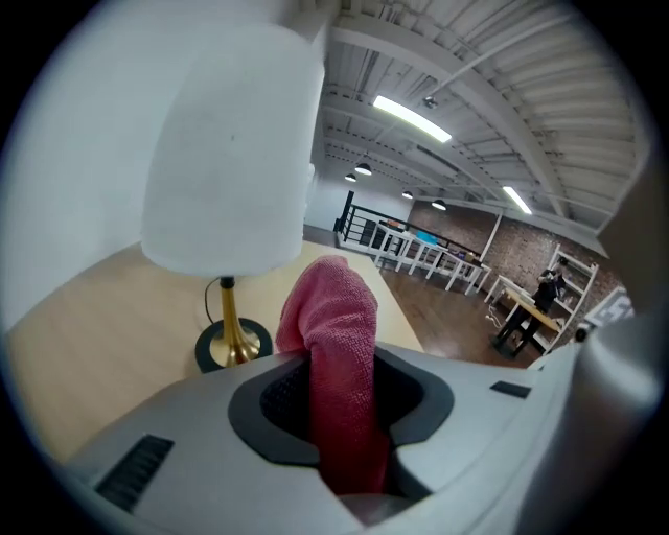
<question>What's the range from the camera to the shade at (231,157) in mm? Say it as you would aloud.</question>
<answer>Seventy-one millimetres.</answer>
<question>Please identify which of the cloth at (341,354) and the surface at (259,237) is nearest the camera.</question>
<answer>The cloth at (341,354).</answer>
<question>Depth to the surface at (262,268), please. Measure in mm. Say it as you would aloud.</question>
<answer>One hundred ten millimetres.</answer>
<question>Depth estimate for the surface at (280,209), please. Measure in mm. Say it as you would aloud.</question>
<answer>One hundred eight millimetres.</answer>
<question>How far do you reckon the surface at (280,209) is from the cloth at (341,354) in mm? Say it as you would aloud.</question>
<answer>One hundred four millimetres.</answer>
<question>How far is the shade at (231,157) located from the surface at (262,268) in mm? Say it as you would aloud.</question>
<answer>Seventy-six millimetres.</answer>
